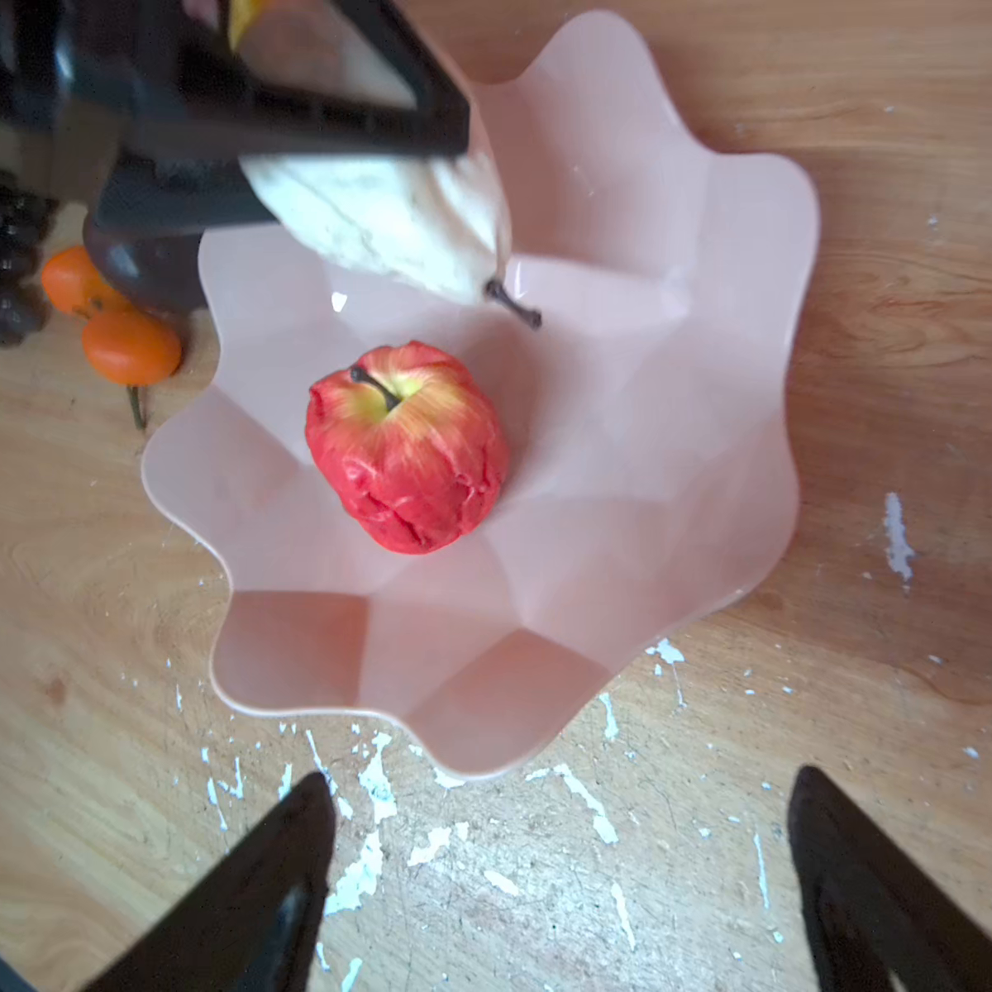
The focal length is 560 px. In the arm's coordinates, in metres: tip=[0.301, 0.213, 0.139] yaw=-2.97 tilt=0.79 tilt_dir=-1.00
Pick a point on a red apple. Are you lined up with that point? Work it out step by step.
Red apple: pixel (406, 447)
Where the gripper would land, going straight down: (676, 704)
Offset right in the image: about -0.071 m
Offset up in the image: about 0.079 m
Image right, in the arm's axes = (cos(yaw), sin(yaw)) = (cos(-2.97), sin(-2.97)) = (-0.985, -0.171)
Image up, in the arm's axes = (-sin(yaw), cos(yaw)) = (0.171, -0.985)
Move = offset right * image right + offset up * image up = -0.071 * (-0.985, -0.171) + 0.079 * (0.171, -0.985) = (0.083, -0.066) m
New position = tip + move = (0.301, 0.213) + (0.083, -0.066) = (0.384, 0.147) m
Distance to move = sqrt(0.083^2 + (-0.066)^2) = 0.106 m
Lined up (within 0.02 m)? 0.106 >= 0.02, so no
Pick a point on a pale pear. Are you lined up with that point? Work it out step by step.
Pale pear: pixel (389, 223)
Where the gripper would land, going straight down: (676, 704)
Offset right in the image: about -0.051 m
Offset up in the image: about 0.126 m
Image right, in the arm's axes = (cos(yaw), sin(yaw)) = (cos(-2.97), sin(-2.97)) = (-0.985, -0.171)
Image up, in the arm's axes = (-sin(yaw), cos(yaw)) = (0.171, -0.985)
Move = offset right * image right + offset up * image up = -0.051 * (-0.985, -0.171) + 0.126 * (0.171, -0.985) = (0.072, -0.115) m
New position = tip + move = (0.301, 0.213) + (0.072, -0.115) = (0.373, 0.098) m
Distance to move = sqrt(0.072^2 + (-0.115)^2) = 0.136 m
Lined up (within 0.02 m)? 0.136 >= 0.02, so no
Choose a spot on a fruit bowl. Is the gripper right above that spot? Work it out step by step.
Fruit bowl: pixel (776, 257)
Where the gripper would land, going straight down: (676, 704)
Offset right in the image: about 0.047 m
Offset up in the image: about 0.128 m
Image right, in the arm's axes = (cos(yaw), sin(yaw)) = (cos(-2.97), sin(-2.97)) = (-0.985, -0.171)
Image up, in the arm's axes = (-sin(yaw), cos(yaw)) = (0.171, -0.985)
Move = offset right * image right + offset up * image up = 0.047 * (-0.985, -0.171) + 0.128 * (0.171, -0.985) = (-0.024, -0.134) m
New position = tip + move = (0.301, 0.213) + (-0.024, -0.134) = (0.277, 0.079) m
Distance to move = sqrt((-0.024)^2 + (-0.134)^2) = 0.136 m
Lined up (within 0.02 m)? 0.136 >= 0.02, so no
